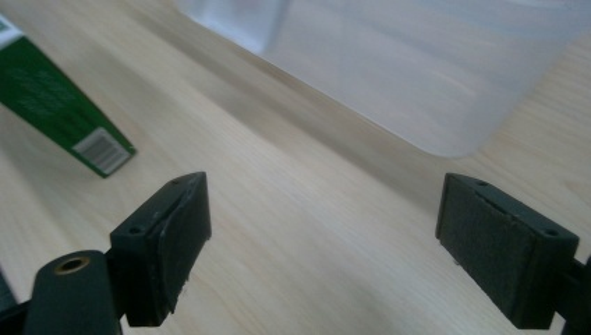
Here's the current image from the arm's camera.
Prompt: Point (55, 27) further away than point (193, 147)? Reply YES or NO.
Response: YES.

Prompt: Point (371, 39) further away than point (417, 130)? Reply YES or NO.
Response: YES.

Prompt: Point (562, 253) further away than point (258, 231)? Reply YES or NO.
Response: NO.

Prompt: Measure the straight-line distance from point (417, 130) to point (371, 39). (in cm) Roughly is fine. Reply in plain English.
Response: The 3D distance between point (417, 130) and point (371, 39) comes to 10 cm.

